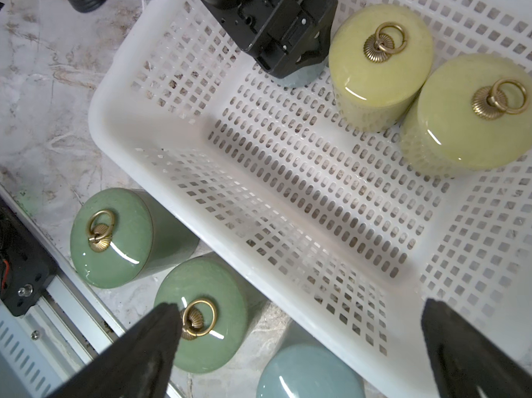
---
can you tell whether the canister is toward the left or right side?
right
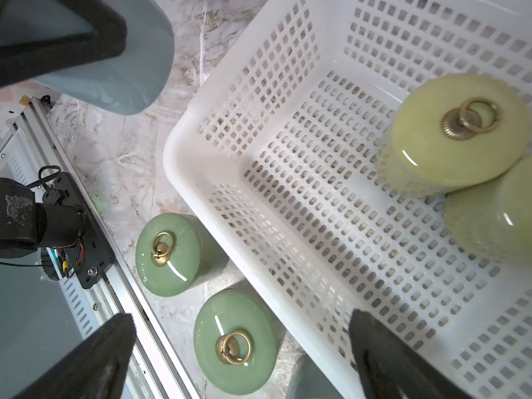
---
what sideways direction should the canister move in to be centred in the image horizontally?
right
